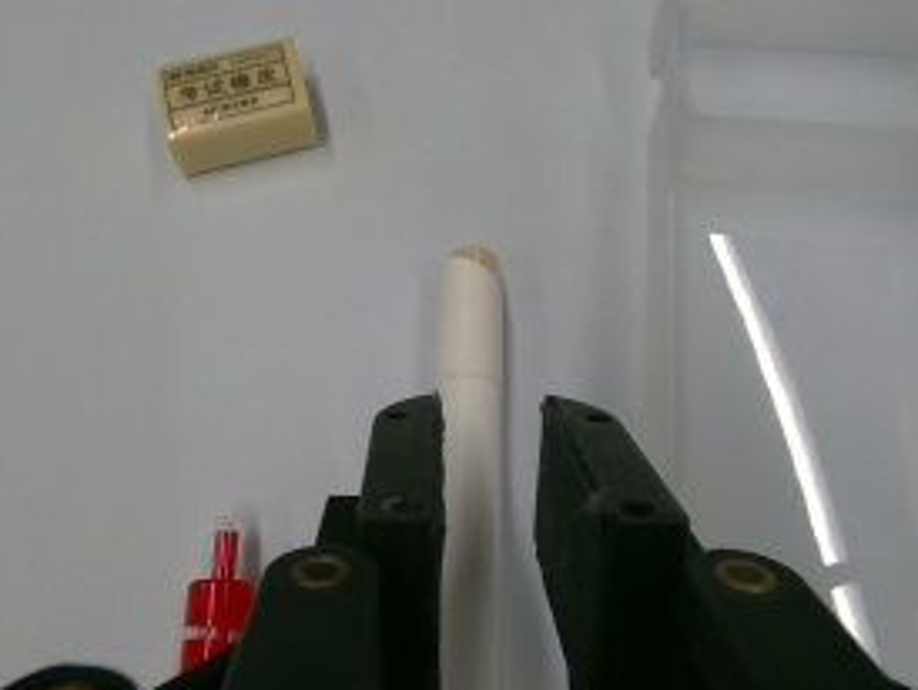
Between the red plastic click pen and the eraser, which is further from where the shot was taken?
Answer: eraser
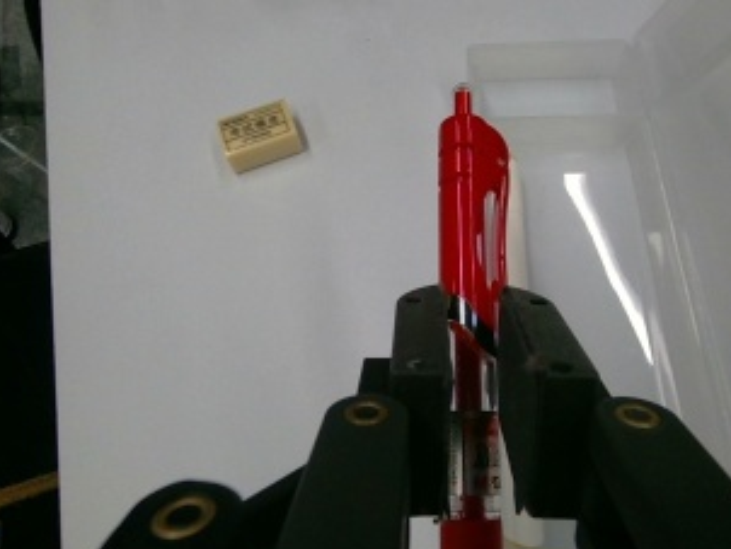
Between the red plastic click pen and the pale yellow eraser, which is further from where the shot was taken?
Answer: pale yellow eraser
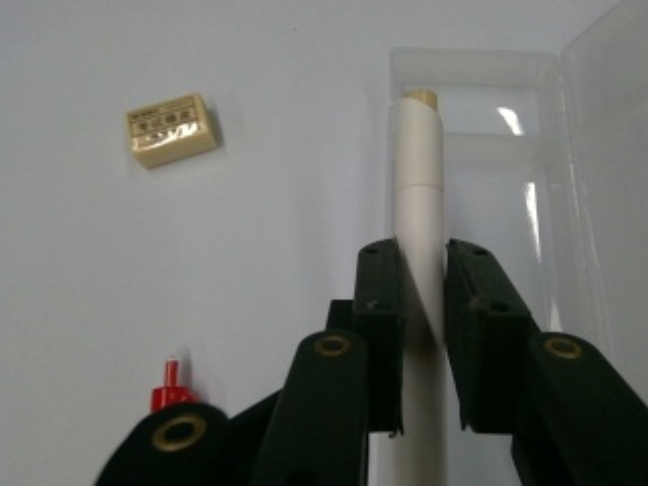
Between the white cylindrical stick and the eraser, which is further from where the shot was taken?
Answer: eraser
